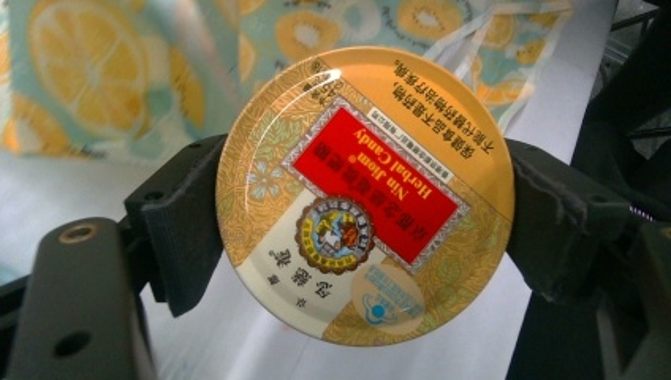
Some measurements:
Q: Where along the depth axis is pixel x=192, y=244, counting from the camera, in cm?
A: 7.7cm
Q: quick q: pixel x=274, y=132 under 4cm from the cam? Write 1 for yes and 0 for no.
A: 0
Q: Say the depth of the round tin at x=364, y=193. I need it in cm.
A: 8.0cm
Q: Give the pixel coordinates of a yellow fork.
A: not in this picture
